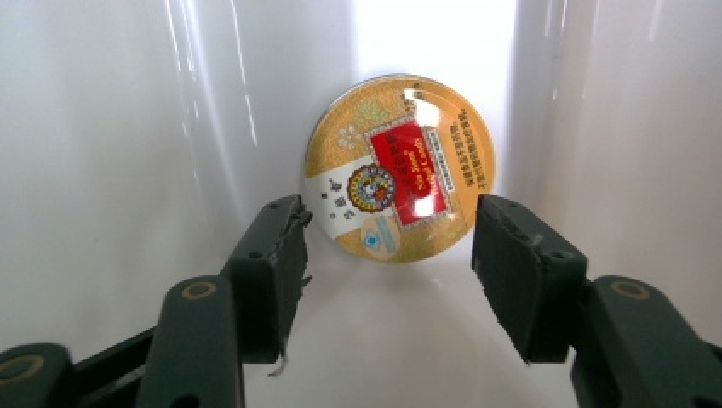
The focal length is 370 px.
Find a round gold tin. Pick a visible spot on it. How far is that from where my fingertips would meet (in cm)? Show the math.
Where the fingertips would meet: pixel (389, 225), depth ≈ 11.2 cm
Round gold tin: pixel (399, 155), depth ≈ 13.1 cm
Forward = object depth - fingertip depth = 13.1 - 11.2 = 1.9 cm
Right of the fingertips ≈ 0.5 cm
Down from the fingertips ≈ -2.4 cm
Distance = sqrt(forward^2 + right^2 + down^2) = sqrt(1.9^2 + 0.5^2 + (-2.4)^2) = 3.1 cm
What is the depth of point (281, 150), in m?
0.154
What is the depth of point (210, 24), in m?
0.137
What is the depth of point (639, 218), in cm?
17.6
